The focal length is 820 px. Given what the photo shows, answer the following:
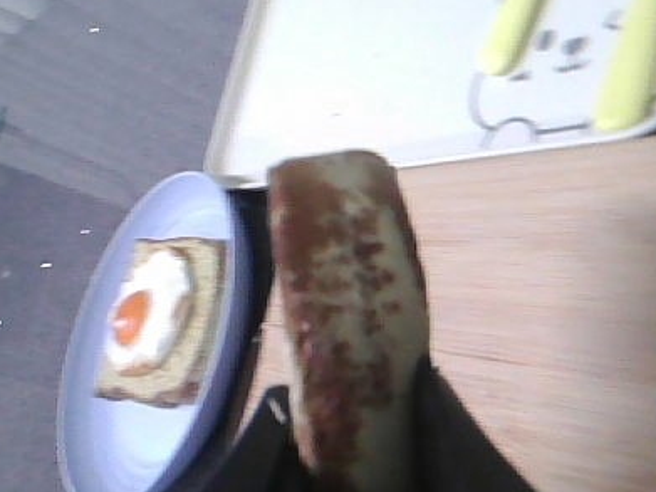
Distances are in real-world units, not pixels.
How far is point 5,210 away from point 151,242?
519 millimetres

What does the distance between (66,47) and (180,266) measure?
64.6 centimetres

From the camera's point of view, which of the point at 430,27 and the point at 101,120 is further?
the point at 101,120

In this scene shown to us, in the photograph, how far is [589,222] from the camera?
295mm

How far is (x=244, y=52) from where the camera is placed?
0.602m

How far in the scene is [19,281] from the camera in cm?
87.2

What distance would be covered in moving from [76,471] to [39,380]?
19.0 cm

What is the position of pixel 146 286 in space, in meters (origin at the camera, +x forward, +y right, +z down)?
(0.537, -0.117, 0.026)

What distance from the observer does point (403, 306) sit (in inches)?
4.01

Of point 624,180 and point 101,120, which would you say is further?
point 101,120

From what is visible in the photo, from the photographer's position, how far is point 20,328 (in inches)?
32.03

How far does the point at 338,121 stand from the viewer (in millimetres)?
482

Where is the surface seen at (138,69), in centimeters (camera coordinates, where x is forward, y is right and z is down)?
(80.7, -18.5, -17.2)

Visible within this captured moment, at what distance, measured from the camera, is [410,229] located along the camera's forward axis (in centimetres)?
11.0

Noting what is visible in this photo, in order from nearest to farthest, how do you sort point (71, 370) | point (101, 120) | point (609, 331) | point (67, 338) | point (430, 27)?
point (609, 331) < point (430, 27) < point (71, 370) < point (67, 338) < point (101, 120)

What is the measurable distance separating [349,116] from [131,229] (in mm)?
220

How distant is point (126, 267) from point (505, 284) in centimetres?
37.1

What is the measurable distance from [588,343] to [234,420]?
24.7cm

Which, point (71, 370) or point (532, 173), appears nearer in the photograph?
point (532, 173)

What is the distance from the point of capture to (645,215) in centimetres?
27.7

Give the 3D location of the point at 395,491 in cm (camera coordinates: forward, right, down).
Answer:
(9.8, 0.8, 2.9)

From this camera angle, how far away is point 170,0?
80.2 centimetres

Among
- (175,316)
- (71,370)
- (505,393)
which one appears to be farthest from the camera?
(71,370)
